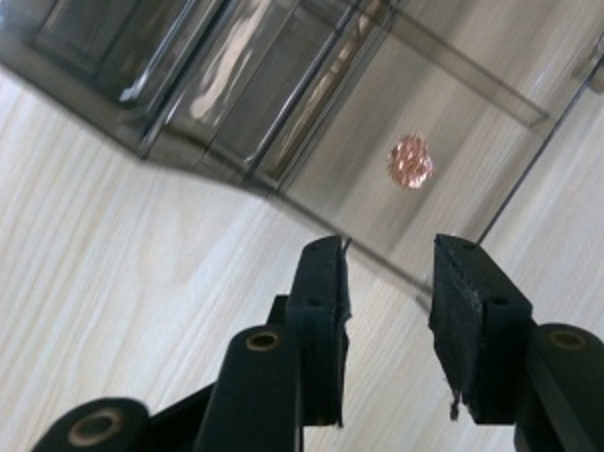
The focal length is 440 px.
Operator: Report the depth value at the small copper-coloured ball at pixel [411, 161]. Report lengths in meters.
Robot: The small copper-coloured ball at pixel [411, 161] sits about 0.198 m away.
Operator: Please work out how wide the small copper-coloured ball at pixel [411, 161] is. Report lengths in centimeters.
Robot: Probably around 1.9 cm.
